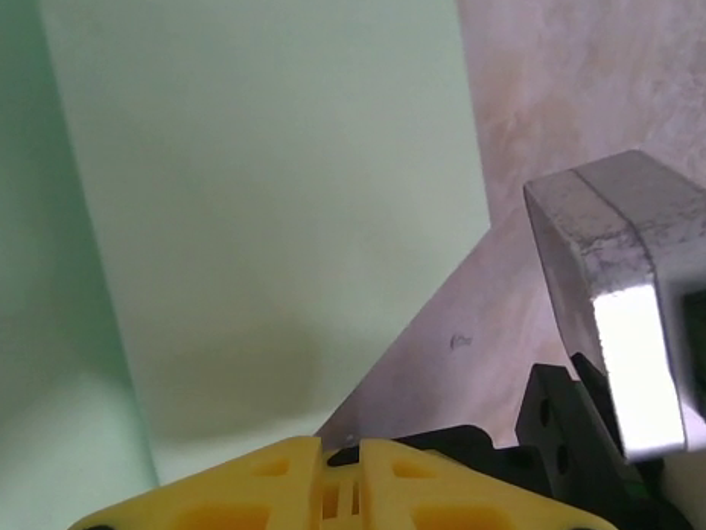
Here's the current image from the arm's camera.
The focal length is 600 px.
How far is the spot at x=481, y=46 beyond the spot at x=90, y=404 as seen from the camera? -> Roughly 6.1 cm.
From where this photo was taken, how far away is the spot at x=233, y=314? -> Roughly 12.0 cm.
How far from the spot at x=353, y=393 is the spot at x=481, y=46? -> Roughly 10.0 cm.
Depth-wise, which is further back, the spot at x=612, y=116 or the spot at x=353, y=393? -> The spot at x=612, y=116.
